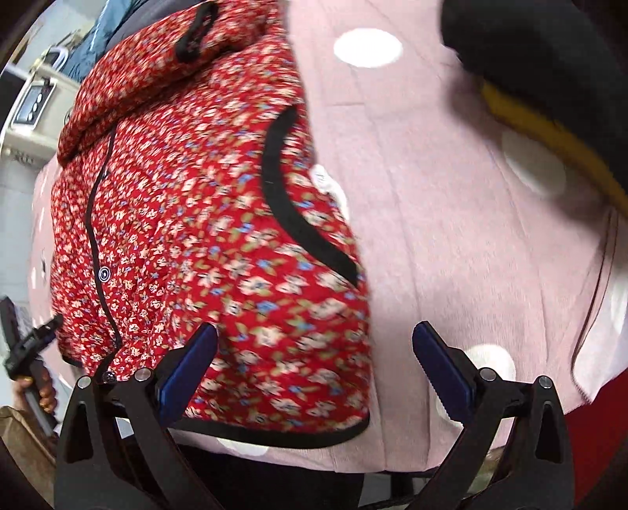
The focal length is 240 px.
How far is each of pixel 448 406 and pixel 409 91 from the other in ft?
0.810

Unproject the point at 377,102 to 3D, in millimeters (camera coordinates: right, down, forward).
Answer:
(62, -144, 186)

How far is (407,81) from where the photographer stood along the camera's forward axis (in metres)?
0.180

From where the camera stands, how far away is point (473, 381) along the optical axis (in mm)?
64

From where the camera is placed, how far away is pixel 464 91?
0.167 meters

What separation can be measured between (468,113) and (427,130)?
0.178 ft

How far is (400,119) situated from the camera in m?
0.179

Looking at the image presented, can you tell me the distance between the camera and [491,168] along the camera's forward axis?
0.154 metres

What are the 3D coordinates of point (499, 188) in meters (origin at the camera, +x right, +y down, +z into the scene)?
(0.158, -0.058, 0.151)

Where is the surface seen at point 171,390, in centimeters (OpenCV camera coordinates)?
(-5.0, 4.7, 6.7)

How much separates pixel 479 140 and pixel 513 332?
0.172 metres

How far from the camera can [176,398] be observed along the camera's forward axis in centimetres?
6.8

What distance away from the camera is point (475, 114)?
161 mm

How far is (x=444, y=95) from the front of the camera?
0.171m

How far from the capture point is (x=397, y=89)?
18.2 cm

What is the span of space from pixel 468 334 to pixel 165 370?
20.3 centimetres
